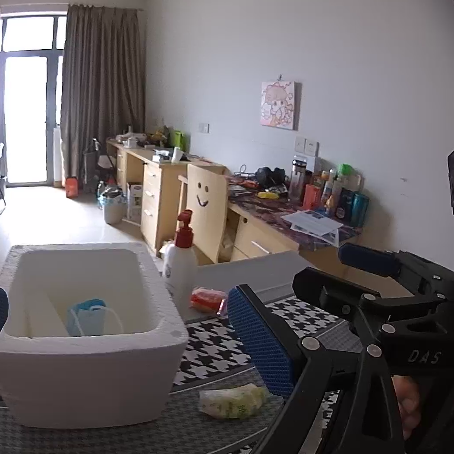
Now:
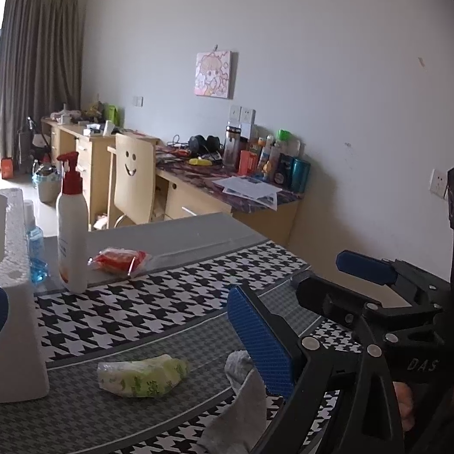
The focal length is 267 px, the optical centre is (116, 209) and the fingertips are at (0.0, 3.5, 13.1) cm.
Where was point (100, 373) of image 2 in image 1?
[202, 399]
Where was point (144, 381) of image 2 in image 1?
[236, 405]
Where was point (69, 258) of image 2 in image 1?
[175, 301]
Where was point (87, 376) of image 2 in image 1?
[188, 402]
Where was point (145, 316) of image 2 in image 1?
[233, 350]
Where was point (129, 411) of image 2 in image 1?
[221, 429]
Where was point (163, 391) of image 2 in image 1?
[249, 413]
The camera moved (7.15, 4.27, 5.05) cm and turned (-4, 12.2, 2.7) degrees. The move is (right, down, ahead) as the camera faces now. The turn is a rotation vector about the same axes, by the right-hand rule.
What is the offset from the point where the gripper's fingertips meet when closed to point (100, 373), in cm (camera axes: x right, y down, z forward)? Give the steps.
Same point in image 1: (202, 399)
Lens distortion: too large to triangulate
Estimated depth ~ 22.0 cm
Right of the camera ~ -1.5 cm
Down from the camera ~ 15.7 cm
Offset = (right, down, depth) - fingertips = (-1.5, 15.7, 22.0) - (0.0, 3.5, 13.1) = (-1.5, 12.2, 8.9) cm
Between the fingers? no
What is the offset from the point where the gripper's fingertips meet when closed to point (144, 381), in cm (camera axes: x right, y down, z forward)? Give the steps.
Same point in image 1: (236, 405)
Lens distortion: too large to triangulate
Estimated depth ~ 21.6 cm
Right of the camera ~ 2.7 cm
Down from the camera ~ 16.4 cm
Offset = (right, down, depth) - fingertips = (2.7, 16.4, 21.6) - (0.0, 3.5, 13.1) = (2.7, 12.9, 8.5) cm
Between the fingers? no
